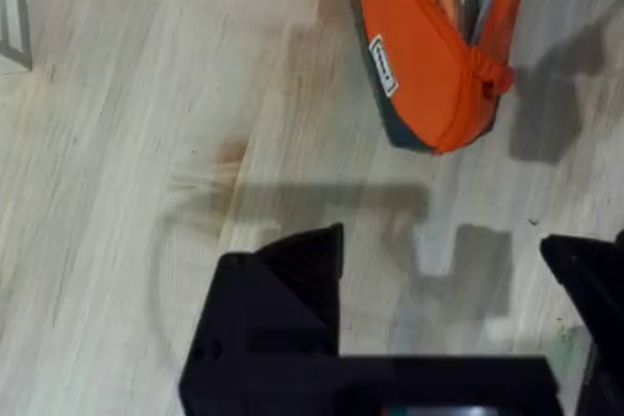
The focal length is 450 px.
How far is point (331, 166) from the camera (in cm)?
33.0
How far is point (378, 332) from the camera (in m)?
0.333
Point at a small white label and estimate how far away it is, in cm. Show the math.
Position in the image: (377, 46)
Opposite edges: (373, 39), (392, 92)
Size in pixels = sqrt((392 - 373)^2 + (92 - 39)^2) = 56 px
Real size: about 3.6 cm
Distance = focal length * real size / size in pixels = 450 * 3.6 / 56 = 28.9 cm
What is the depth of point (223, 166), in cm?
32.5
